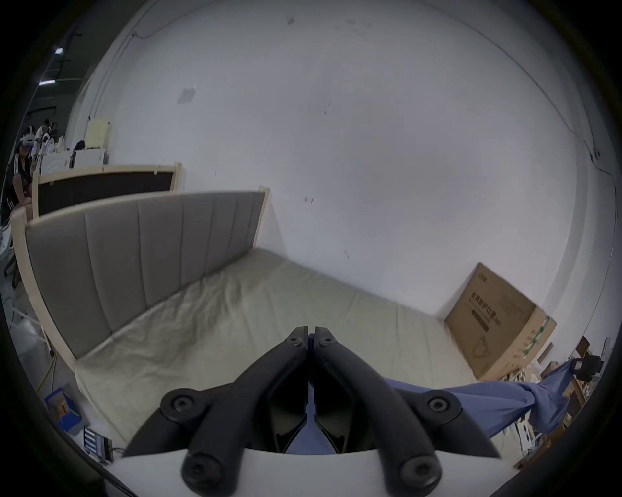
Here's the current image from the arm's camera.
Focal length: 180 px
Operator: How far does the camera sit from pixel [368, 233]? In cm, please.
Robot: 104.4 cm from the camera.
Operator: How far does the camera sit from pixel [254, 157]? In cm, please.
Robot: 105.4 cm from the camera.
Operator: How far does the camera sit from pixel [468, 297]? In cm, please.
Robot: 92.6 cm from the camera.
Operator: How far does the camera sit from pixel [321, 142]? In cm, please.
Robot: 95.2 cm from the camera.
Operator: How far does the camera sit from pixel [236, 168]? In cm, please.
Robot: 109.7 cm from the camera.
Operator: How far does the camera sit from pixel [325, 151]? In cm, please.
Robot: 96.3 cm from the camera.
